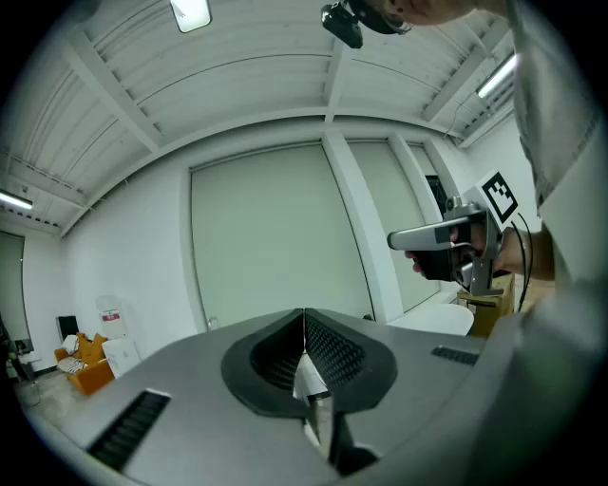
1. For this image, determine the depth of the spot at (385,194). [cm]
Approximately 141.8 centimeters.
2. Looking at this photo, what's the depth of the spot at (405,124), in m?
About 1.473 meters.
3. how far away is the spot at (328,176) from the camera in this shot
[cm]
Looks like 140.6 centimeters.
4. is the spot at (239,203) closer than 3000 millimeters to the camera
Yes
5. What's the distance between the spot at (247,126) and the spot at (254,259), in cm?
That's roughly 141.4 centimeters.
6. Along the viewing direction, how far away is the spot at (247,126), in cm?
Roughly 123.9 centimeters.
